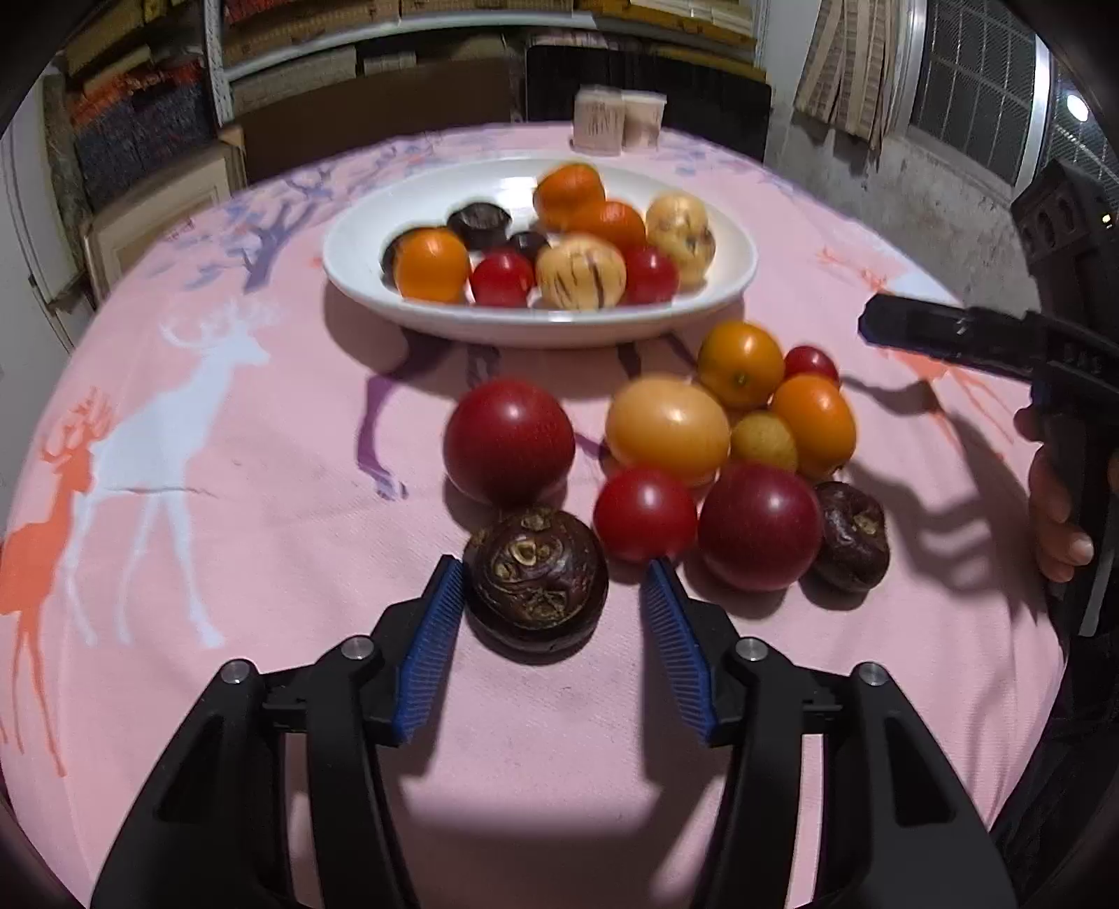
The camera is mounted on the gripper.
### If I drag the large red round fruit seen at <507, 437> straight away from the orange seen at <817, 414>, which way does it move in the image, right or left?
left

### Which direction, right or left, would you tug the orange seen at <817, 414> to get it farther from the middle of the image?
right

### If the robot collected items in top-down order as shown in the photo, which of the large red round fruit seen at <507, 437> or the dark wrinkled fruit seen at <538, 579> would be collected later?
the dark wrinkled fruit

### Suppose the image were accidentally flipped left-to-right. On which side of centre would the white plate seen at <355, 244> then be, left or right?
right

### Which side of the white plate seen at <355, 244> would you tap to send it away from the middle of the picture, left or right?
right

